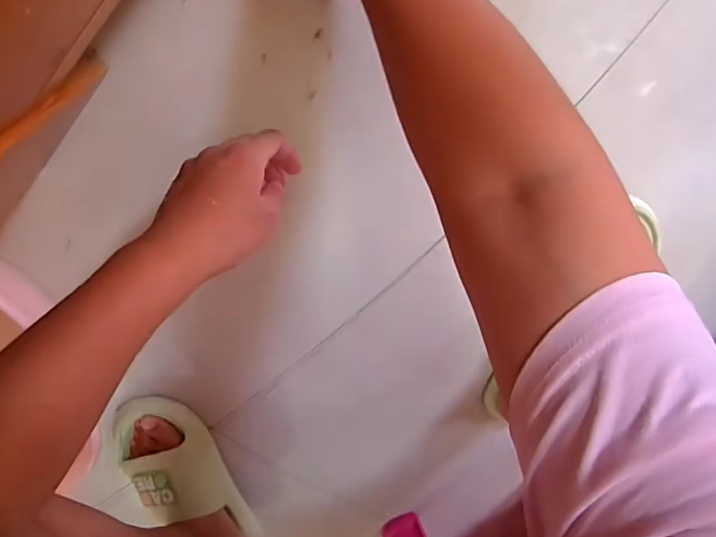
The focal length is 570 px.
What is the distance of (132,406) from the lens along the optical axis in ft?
1.877

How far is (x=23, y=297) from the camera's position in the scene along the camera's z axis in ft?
1.404

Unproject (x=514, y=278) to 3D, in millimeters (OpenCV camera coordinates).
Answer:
(60, 5, 213)

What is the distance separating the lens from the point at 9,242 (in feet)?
1.496

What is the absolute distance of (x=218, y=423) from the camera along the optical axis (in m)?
0.605

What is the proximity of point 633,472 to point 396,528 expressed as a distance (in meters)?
0.659

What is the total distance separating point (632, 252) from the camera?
0.204 metres

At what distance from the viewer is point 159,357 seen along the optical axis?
0.546 meters

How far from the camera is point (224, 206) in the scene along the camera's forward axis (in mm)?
320

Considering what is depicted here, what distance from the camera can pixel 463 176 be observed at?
0.827 feet

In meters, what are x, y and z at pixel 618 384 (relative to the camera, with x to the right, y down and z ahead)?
(0.087, 0.041, 0.172)

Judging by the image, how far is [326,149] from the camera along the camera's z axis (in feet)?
1.465

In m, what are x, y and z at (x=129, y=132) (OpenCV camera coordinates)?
(-0.182, -0.106, 0.417)
